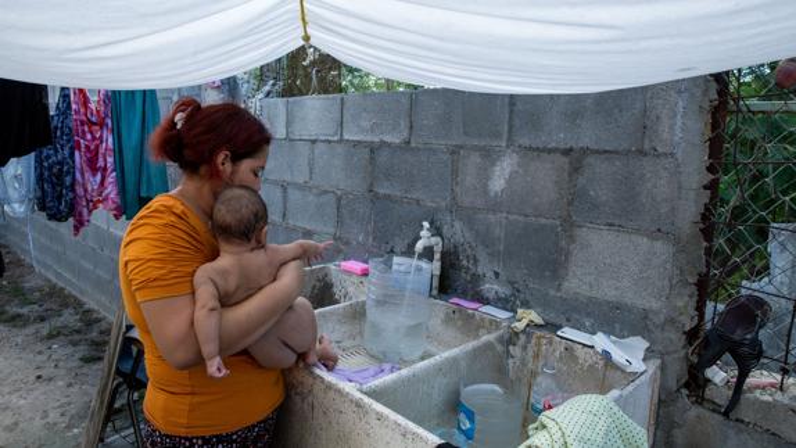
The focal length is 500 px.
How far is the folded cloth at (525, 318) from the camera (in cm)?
196.3
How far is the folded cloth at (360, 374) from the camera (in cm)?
184.5
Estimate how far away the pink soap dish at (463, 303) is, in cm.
219.1
